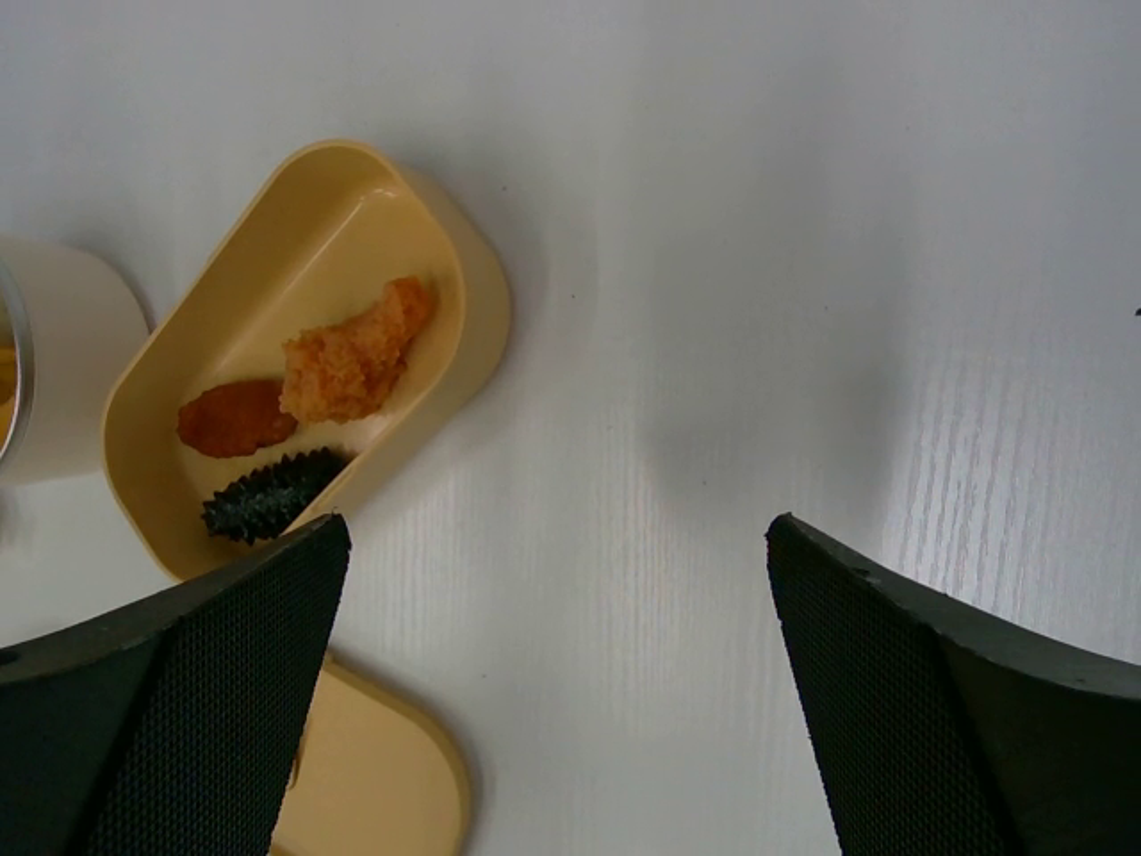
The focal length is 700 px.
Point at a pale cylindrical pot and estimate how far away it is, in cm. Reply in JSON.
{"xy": [73, 311], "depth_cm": 29.6}
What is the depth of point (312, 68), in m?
0.289
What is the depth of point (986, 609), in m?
0.216
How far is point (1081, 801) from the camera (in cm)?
6.1
